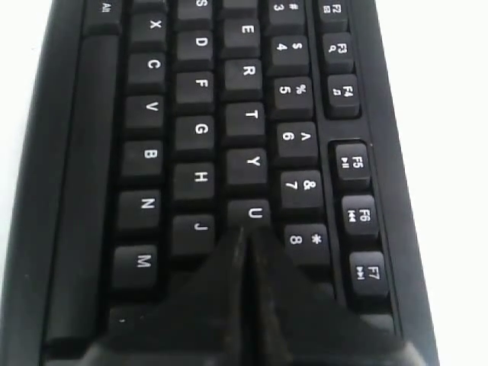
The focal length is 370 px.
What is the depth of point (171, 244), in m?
0.128
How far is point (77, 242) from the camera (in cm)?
13.1
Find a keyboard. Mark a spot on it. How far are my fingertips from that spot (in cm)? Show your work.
Where the fingertips would meet: pixel (248, 273), depth ≈ 12.0 cm
Keyboard: pixel (191, 120), depth ≈ 14.3 cm
Ahead = object depth - fingertip depth = 14.3 - 12.0 = 2.3 cm
Right of the fingertips ≈ -2.2 cm
Down from the fingertips ≈ -5.2 cm
Distance = √(ahead² + right² + down²) = √(2.3² + (-2.2)² + (-5.2)²) = 6.1 cm
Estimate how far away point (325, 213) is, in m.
0.132
